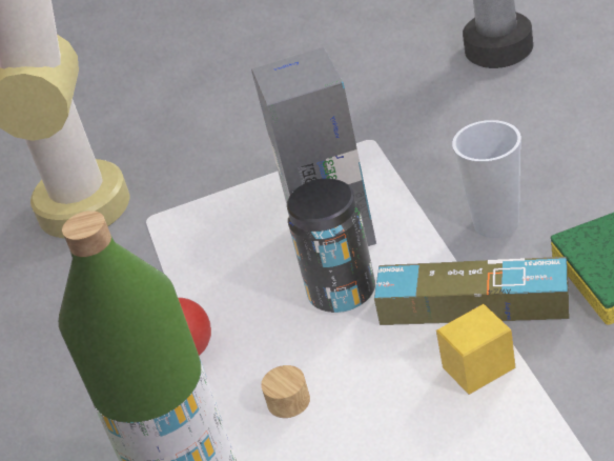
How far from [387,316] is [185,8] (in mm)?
738

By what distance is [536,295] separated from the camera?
3.549 feet

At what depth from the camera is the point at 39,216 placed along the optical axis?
1332 millimetres

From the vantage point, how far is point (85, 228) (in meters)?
0.819

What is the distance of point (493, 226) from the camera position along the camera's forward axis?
1.191 m

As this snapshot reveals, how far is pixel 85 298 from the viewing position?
0.833 m

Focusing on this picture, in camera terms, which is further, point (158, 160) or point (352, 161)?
point (158, 160)

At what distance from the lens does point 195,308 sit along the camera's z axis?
3.702 ft

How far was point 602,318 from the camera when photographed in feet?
3.551

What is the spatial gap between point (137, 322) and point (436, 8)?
2.816 ft

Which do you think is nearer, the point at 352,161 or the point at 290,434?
the point at 290,434

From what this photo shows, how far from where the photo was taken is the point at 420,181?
51.00 inches

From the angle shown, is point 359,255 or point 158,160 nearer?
point 359,255

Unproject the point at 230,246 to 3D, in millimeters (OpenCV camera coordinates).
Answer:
(-81, 17, 1271)

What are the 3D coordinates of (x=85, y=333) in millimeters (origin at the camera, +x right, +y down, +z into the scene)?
(-155, 72, 840)

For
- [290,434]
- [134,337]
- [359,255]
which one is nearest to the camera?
[134,337]

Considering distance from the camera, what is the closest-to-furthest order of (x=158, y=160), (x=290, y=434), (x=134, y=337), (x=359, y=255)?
(x=134, y=337), (x=290, y=434), (x=359, y=255), (x=158, y=160)

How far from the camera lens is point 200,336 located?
1.121 metres

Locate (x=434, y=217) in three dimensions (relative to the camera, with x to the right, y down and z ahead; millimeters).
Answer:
(133, -14, 1245)

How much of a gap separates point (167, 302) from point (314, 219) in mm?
260

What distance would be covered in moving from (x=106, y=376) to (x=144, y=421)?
53mm

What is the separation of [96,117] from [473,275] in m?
0.619

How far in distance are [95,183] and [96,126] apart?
0.193m
